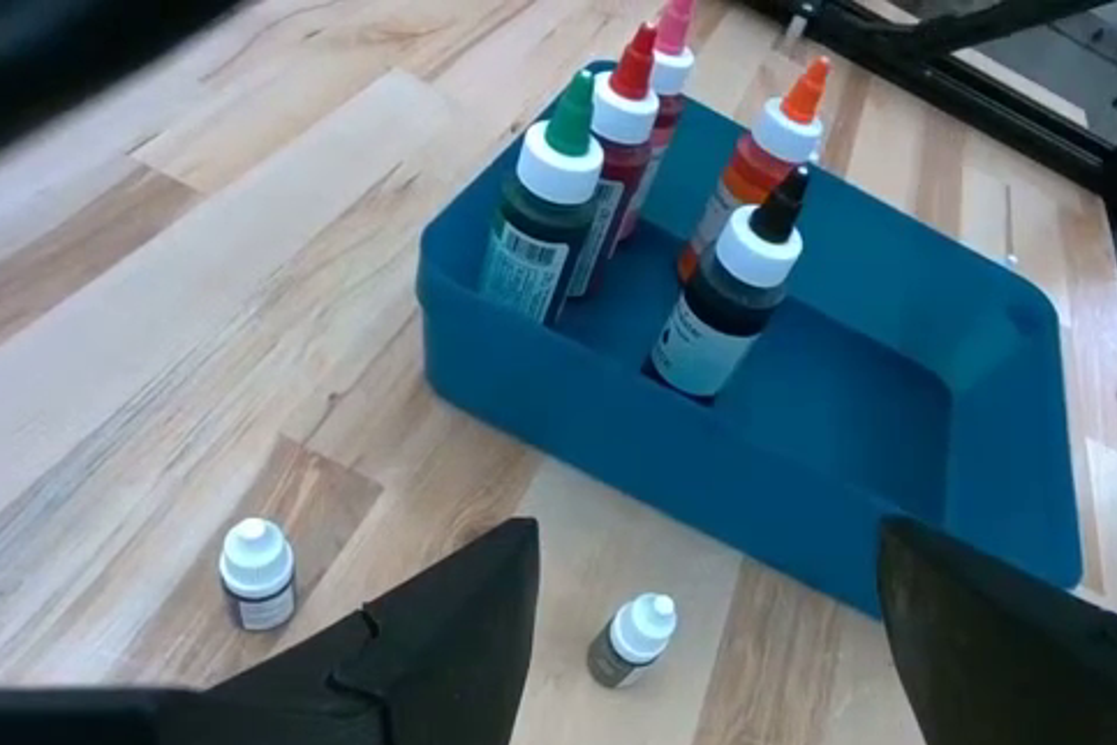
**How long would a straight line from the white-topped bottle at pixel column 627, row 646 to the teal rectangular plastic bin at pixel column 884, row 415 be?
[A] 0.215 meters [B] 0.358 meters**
A

